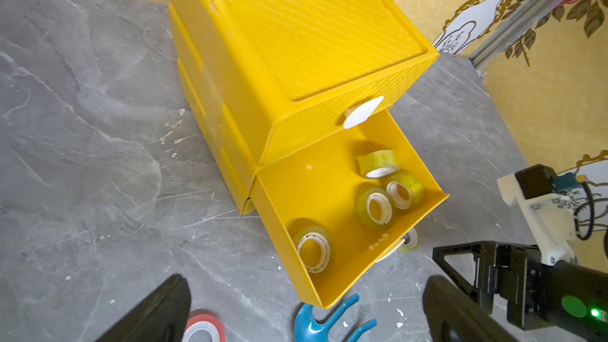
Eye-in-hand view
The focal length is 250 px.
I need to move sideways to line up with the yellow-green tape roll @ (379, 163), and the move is ninety-three millimetres right.
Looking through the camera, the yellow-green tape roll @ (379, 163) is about three hundred two millimetres away.
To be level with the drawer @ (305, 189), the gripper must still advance one hundred eighty-two millimetres.
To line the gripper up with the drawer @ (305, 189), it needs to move three millimetres right.
